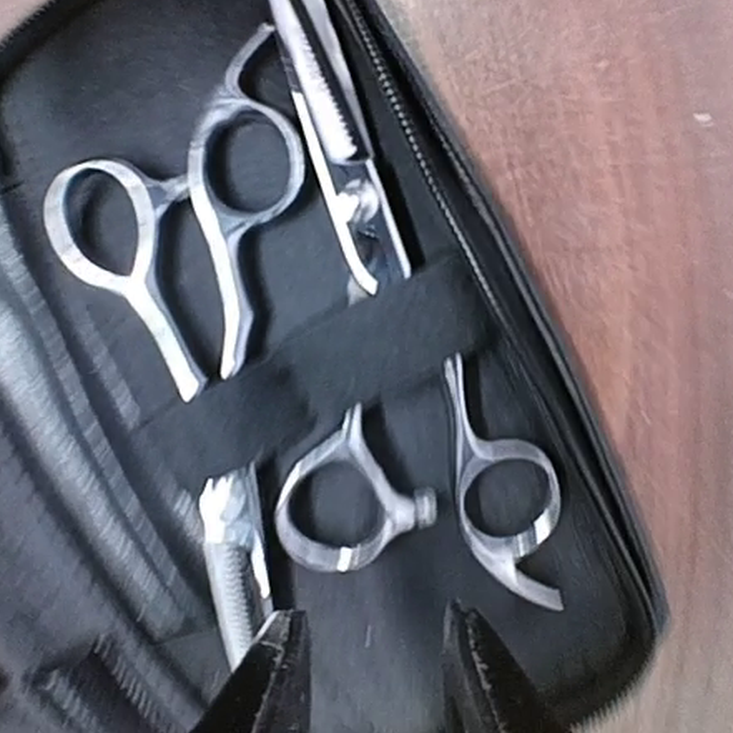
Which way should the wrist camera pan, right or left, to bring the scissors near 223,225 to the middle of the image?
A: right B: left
B
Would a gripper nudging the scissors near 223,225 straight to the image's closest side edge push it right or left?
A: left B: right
A
